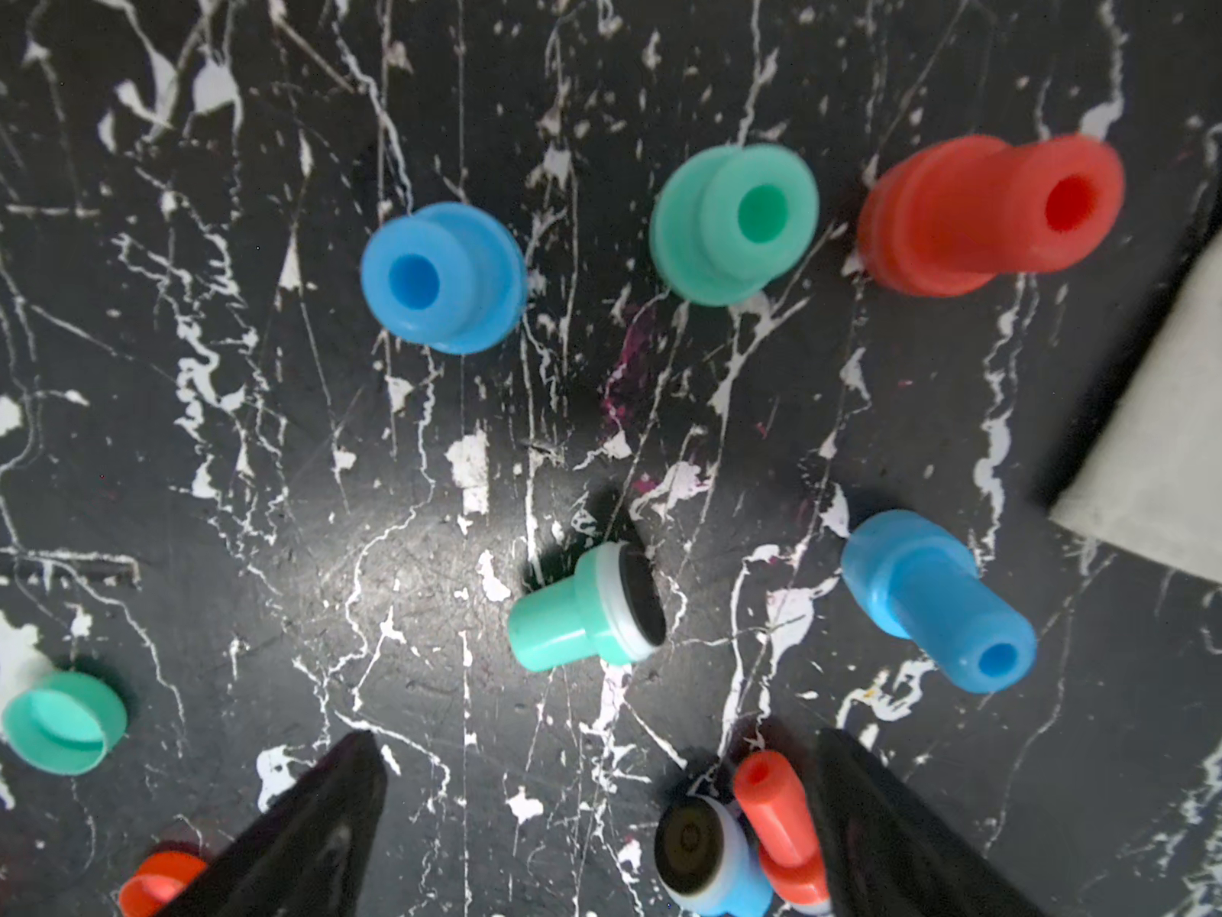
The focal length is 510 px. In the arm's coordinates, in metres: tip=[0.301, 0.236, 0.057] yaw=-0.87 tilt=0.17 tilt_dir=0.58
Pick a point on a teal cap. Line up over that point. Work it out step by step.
Teal cap: pixel (64, 724)
Spot straight below the gripper: (602, 675)
Error right in the picture ~ -0.152 m
Error up in the picture ~ -0.033 m
Picture right, in the arm's axes = (cos(yaw), sin(yaw)) = (cos(-0.87), sin(-0.87)) = (0.645, -0.764)
Picture up, in the arm's axes = (-sin(yaw), cos(yaw)) = (0.764, 0.645)
Move = error right * picture right + error up * picture up = -0.152 * (0.645, -0.764) + (-0.033) * (0.764, 0.645) = (-0.123, 0.095) m
Target = tip + move = (0.301, 0.236) + (-0.123, 0.095) = (0.178, 0.331) m
Distance to move = sqrt((-0.123)**2 + 0.095**2) = 0.155 m
Already lined up (within 0.02 m)? 0.155 >= 0.02, so no
